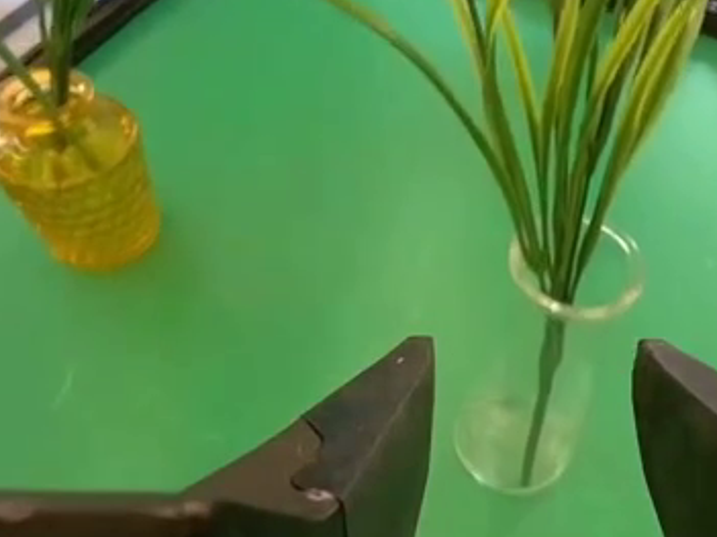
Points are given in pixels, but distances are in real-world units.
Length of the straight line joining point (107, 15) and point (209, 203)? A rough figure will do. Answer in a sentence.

Taking depth into account, point (107, 15) and point (209, 203) are 210 millimeters apart.

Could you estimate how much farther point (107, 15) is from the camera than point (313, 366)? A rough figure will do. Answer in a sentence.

Compared with point (313, 366), point (107, 15) is farther from the lens by 178 millimeters.

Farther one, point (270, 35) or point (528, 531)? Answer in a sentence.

Between point (270, 35) and point (528, 531), the one lying at greater depth is point (270, 35).

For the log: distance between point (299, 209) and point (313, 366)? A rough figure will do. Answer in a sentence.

Measured point to point, point (299, 209) and point (313, 366) are 112 millimeters apart.

